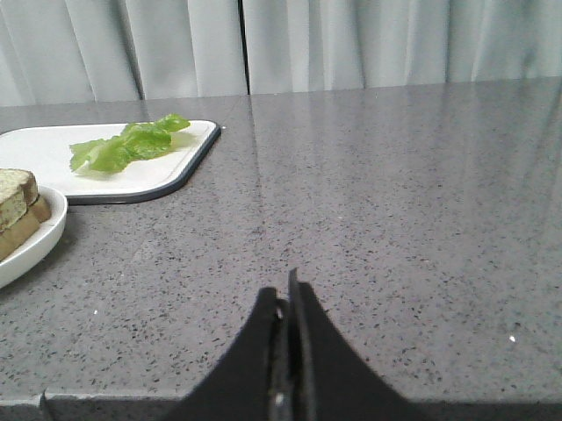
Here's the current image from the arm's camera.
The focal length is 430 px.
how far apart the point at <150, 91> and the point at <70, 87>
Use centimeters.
14.4
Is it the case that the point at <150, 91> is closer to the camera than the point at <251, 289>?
No
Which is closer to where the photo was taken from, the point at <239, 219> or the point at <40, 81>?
point at <239, 219>
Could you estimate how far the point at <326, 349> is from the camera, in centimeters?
8.1
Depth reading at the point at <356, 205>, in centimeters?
35.1
